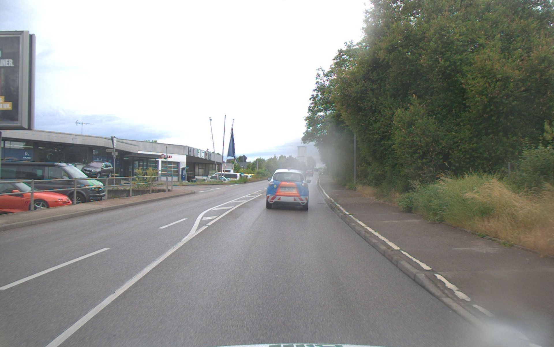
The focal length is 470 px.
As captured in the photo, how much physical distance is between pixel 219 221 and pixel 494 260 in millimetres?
8187

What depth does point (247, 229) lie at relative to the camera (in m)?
12.0

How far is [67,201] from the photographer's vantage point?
18602 millimetres

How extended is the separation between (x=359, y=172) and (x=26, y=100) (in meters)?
23.5

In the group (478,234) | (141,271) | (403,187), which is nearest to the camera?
(141,271)

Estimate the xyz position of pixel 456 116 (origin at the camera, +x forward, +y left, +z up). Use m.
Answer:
(18.52, -6.93, 2.06)

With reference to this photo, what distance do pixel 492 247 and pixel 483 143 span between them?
30.4 ft

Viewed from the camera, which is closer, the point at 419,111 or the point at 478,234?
the point at 478,234

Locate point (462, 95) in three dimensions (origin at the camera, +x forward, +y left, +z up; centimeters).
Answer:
(1905, -738, 292)

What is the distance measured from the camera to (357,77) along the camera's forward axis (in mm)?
22512

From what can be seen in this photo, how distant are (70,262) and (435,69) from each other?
615 inches

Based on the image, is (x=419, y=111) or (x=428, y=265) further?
(x=419, y=111)

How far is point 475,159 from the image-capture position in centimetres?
1726

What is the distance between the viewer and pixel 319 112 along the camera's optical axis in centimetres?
5181

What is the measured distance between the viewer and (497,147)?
16.7 metres

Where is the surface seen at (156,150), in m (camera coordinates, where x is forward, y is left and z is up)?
(71.62, 19.23, 2.89)

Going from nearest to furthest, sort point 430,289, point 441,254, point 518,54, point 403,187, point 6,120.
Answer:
point 430,289
point 441,254
point 6,120
point 518,54
point 403,187

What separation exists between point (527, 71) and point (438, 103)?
3.41m

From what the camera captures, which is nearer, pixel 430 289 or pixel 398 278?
pixel 430 289

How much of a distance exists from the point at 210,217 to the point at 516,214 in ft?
27.7

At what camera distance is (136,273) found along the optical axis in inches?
266

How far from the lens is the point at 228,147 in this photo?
51.5m

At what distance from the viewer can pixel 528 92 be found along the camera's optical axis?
1628 centimetres
